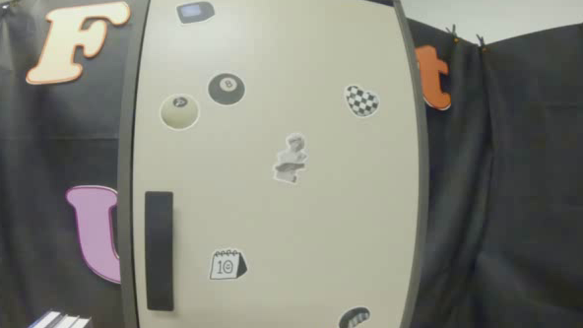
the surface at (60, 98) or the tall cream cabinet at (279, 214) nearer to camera the tall cream cabinet at (279, 214)
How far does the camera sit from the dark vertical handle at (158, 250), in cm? around 31cm
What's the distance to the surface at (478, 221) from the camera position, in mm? around 1121mm
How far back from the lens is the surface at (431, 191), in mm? around 1073mm
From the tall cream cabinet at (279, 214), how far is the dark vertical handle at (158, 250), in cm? around 14cm
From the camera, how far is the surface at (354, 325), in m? around 0.37m
